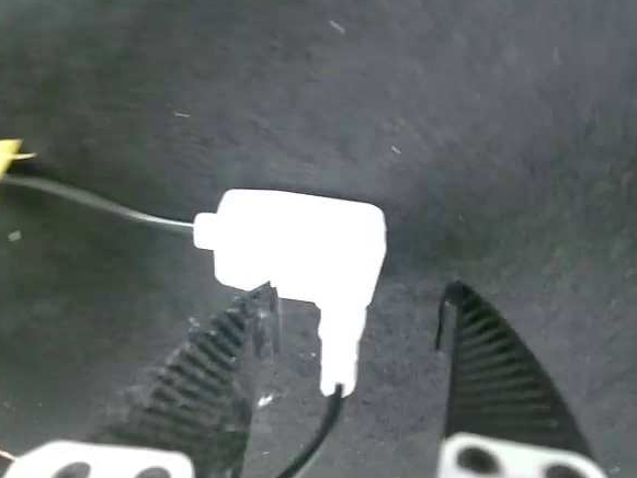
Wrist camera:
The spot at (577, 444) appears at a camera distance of 80 mm.
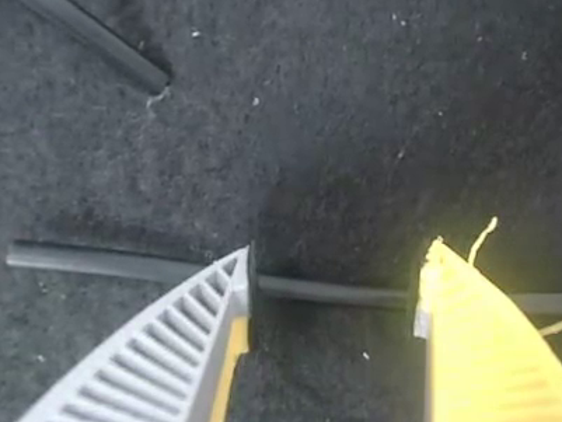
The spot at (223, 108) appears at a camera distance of 133 mm.
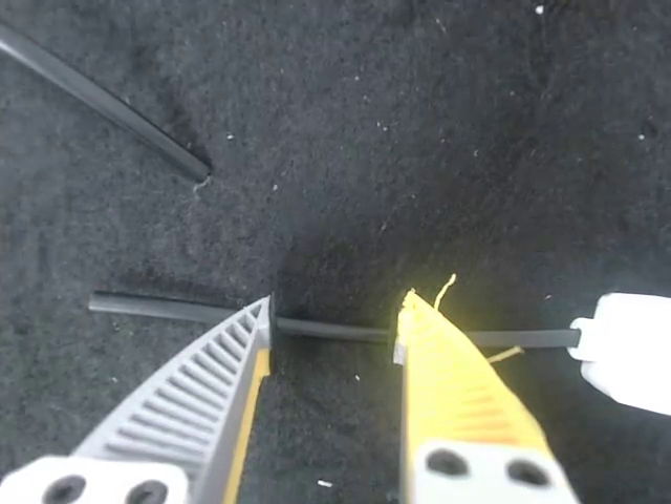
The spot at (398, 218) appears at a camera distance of 138 mm.
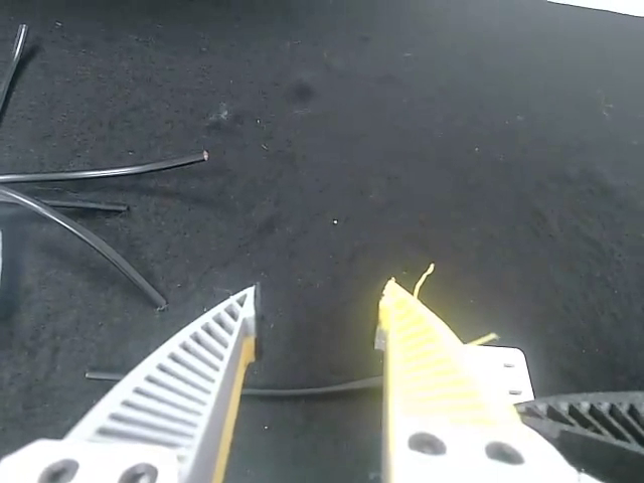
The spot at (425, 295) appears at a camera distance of 244 mm.
